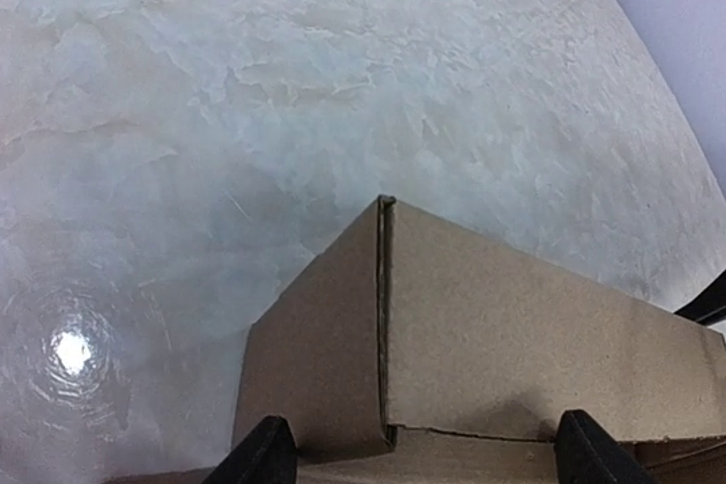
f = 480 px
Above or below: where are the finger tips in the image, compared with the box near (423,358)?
In the image, the finger tips are below the box near (423,358).
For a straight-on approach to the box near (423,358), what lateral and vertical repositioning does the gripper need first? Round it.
Shift it 0 cm left and 2 cm up.
